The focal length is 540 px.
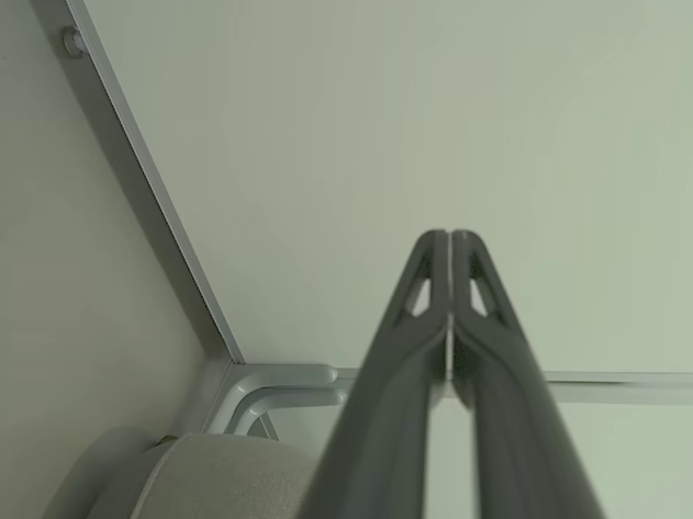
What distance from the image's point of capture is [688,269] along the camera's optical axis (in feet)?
2.093

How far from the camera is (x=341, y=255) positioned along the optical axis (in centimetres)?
75.1

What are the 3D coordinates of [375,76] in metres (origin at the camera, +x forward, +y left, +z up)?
(0.571, -0.032, 0.201)

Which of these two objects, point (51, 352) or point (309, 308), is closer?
point (51, 352)

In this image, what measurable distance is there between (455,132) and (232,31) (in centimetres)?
26.6

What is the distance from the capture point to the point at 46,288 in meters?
0.669

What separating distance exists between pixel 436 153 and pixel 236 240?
316mm

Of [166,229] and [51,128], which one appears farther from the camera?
[166,229]

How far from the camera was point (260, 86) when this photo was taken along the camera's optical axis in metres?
0.611

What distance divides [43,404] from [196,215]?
28.0 cm

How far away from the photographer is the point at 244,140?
2.182 ft

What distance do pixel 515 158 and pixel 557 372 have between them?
1.306ft

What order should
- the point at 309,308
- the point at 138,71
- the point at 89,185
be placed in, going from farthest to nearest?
the point at 309,308, the point at 89,185, the point at 138,71

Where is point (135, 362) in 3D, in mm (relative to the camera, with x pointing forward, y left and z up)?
(818, 292, -144)

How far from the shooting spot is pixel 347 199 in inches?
27.02

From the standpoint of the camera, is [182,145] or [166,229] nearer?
[182,145]

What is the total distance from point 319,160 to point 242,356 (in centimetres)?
42.1

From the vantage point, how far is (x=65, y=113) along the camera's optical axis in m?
0.685

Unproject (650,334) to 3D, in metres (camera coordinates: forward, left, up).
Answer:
(0.725, -0.443, -0.111)

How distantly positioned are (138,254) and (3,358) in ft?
0.790

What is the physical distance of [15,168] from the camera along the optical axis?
62.3 cm

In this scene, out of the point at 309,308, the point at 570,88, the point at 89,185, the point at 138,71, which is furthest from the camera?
the point at 309,308

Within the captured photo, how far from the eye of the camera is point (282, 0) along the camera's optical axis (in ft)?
1.778
